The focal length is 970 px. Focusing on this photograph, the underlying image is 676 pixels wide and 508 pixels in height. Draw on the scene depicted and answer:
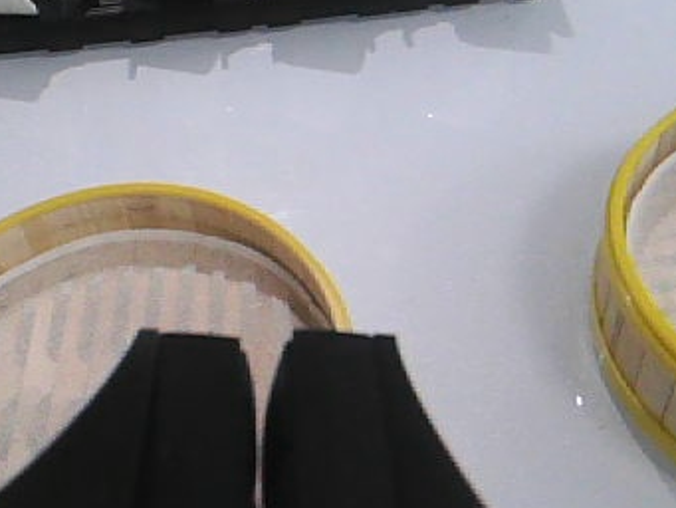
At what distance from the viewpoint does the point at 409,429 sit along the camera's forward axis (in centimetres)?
9.8

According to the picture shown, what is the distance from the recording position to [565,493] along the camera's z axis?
43.6 cm

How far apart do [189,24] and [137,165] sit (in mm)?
122

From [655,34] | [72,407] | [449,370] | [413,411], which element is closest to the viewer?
[413,411]

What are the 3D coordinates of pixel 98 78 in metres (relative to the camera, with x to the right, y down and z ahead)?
(-0.158, -0.116, 0.627)

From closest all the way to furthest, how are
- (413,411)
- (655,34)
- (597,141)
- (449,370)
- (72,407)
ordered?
(413,411), (72,407), (449,370), (597,141), (655,34)

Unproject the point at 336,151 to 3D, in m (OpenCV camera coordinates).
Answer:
(-0.001, -0.061, 0.574)

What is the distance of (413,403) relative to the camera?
0.337 ft

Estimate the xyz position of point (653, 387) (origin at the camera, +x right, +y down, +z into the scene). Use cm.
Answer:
(13.2, 5.5, 42.7)

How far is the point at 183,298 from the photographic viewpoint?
48.1cm

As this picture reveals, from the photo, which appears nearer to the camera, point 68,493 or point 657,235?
point 68,493

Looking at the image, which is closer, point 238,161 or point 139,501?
point 139,501

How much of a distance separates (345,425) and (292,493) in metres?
0.012

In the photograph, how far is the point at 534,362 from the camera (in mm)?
478

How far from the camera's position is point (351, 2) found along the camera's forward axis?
64.0cm

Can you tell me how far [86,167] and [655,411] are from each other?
34.2 cm

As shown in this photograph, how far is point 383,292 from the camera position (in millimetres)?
509

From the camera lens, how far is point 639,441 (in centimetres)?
44.9

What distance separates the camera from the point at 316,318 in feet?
1.496

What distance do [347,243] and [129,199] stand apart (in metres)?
0.123

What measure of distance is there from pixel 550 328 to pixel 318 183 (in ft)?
0.508

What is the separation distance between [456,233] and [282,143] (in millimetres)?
122
